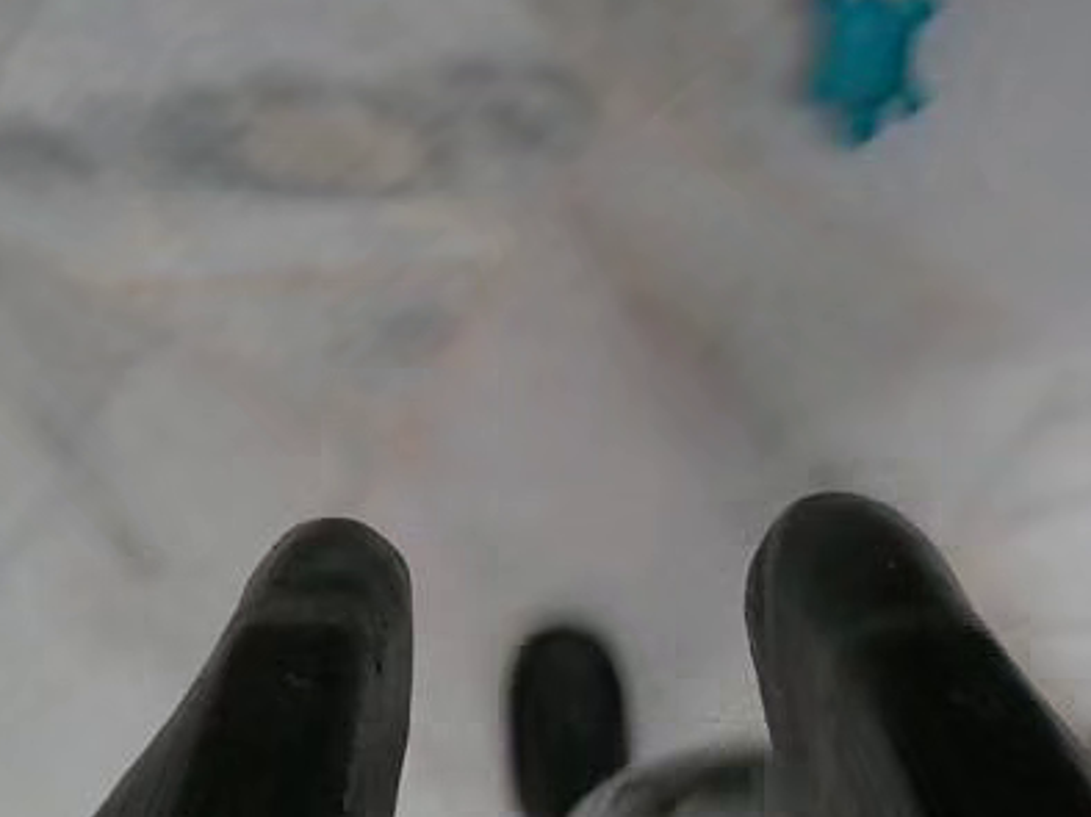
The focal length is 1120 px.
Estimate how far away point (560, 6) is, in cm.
64.2
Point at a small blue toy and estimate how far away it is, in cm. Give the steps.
Pixel: (865, 23)
Opposite edges: (811, 57), (911, 63)
Apparent span = √((911 − 811)² + (63 − 57)²) = 100 px
True span ≈ 5.6 cm
Distance from the camera = focal length × true span / apparent span = 1120 × 5.6 / 100 = 62.7 cm
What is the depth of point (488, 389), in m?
0.644
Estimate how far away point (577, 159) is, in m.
0.641
